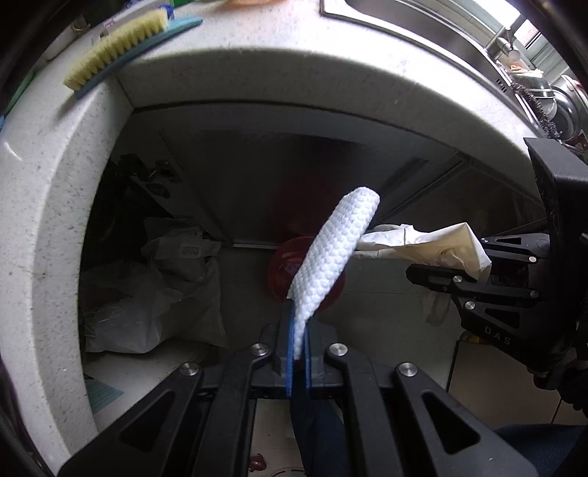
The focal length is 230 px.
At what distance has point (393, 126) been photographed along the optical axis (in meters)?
0.155

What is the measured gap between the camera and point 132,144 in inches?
7.09

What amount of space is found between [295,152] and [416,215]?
0.300 metres

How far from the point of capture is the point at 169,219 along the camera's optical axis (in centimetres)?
47.5

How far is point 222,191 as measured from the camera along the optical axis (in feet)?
1.117

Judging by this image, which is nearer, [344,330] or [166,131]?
[166,131]

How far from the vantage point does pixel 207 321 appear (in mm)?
621

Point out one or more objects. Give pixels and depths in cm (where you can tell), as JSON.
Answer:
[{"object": "blue handle", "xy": [136, 51]}, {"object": "speckled white stone table", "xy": [257, 73], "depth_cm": 11.5}, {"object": "dimpled embossed texture", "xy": [331, 257], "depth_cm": 10.6}]

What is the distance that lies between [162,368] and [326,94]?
517mm

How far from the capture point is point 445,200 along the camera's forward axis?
306 millimetres

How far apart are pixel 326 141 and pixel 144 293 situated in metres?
0.423

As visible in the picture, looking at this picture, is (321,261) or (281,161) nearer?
(321,261)

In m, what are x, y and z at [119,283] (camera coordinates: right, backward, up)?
(-0.349, -0.335, -0.074)

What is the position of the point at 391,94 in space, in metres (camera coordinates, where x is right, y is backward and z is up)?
(0.066, -0.121, 0.106)

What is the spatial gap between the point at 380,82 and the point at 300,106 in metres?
0.062

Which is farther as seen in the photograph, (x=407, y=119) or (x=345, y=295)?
(x=345, y=295)

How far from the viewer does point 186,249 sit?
20.98 inches

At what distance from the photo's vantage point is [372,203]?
11.4 cm
